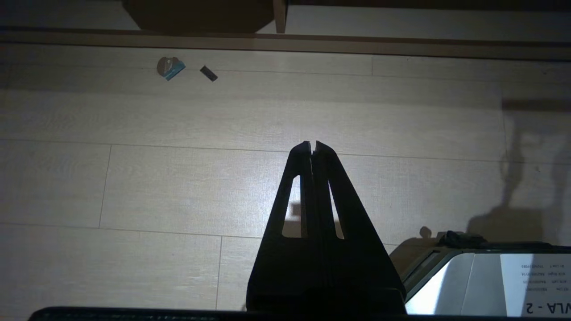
The depth at the point at column 380, row 145 is 26 inches.
The point at column 469, row 152 and the point at column 165, row 42 sit about 30 inches from each other.
Going straight from the point at column 380, row 145 to the point at column 113, row 279 covers 27 inches.
In camera coordinates, the point at column 165, row 42 has a depth of 27 inches.
The range from the camera to the point at column 469, row 152 is 26 inches.
The point at column 449, row 73 is at a depth of 27 inches.
